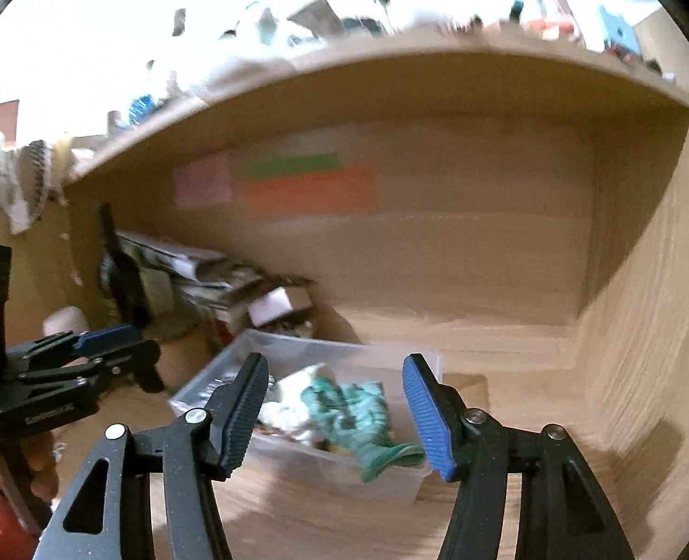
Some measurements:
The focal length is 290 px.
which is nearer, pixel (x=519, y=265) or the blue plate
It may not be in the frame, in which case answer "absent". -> absent
Find the teal green cloth. Give the pixel, then the depth in cm. It may not be in the frame, in which case answer "absent". -> (x=355, y=415), 21.0 centimeters
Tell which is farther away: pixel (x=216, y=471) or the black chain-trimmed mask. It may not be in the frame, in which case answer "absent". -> absent
